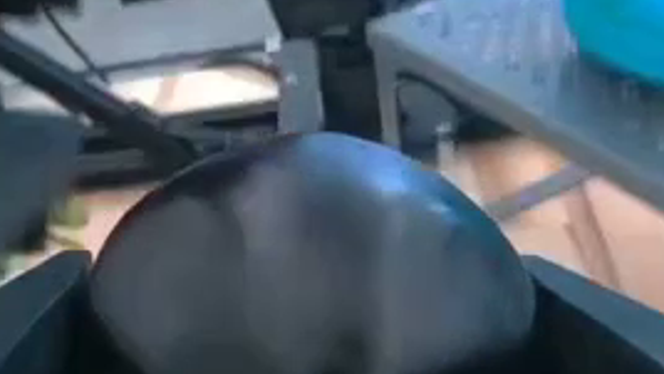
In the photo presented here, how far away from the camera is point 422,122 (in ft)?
1.884

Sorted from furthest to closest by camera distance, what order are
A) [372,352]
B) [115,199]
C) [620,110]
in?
[115,199] > [620,110] > [372,352]

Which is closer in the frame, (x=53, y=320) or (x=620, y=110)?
(x=53, y=320)

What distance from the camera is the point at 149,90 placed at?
0.714 metres

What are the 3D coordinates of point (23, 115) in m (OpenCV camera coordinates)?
(-0.075, -0.017, 0.189)

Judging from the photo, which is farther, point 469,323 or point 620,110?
point 620,110

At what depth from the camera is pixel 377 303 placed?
8.4 centimetres

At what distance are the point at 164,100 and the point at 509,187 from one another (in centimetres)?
31.4

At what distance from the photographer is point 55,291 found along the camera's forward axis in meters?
0.088

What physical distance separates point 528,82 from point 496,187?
211mm

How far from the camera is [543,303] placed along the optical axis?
0.324 feet

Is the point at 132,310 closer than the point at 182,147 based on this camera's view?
Yes

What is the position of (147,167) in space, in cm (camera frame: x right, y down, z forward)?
(-14.0, -1.5, 59.5)

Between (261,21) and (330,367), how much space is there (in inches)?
30.34

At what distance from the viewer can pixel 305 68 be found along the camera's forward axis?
2.167ft

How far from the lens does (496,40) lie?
0.371m

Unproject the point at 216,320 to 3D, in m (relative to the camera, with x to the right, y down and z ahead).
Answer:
(-0.012, 0.014, 0.083)

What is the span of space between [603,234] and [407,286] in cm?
43.1

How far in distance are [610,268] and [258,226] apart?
0.414 m

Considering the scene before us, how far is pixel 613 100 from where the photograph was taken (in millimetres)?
315

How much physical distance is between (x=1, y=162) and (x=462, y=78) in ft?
0.734

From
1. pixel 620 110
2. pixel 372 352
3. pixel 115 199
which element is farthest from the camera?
pixel 115 199

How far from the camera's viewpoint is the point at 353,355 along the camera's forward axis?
82 millimetres
